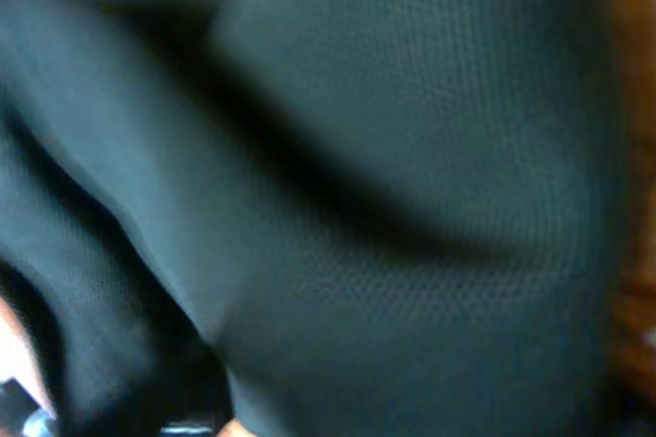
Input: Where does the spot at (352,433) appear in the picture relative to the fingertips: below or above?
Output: below
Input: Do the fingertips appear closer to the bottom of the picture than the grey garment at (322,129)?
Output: yes
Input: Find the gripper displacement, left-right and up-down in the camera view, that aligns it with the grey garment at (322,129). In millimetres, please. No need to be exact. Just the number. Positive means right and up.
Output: -12, 43
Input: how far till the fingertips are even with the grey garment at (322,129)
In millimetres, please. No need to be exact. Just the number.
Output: 13
